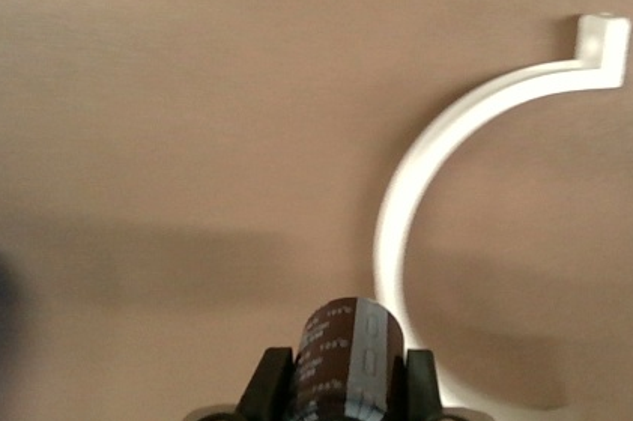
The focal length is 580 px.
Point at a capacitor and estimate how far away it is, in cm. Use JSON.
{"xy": [343, 396], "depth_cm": 12.5}
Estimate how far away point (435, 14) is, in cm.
22.7
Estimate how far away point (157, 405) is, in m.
0.253
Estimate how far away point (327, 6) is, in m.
0.224
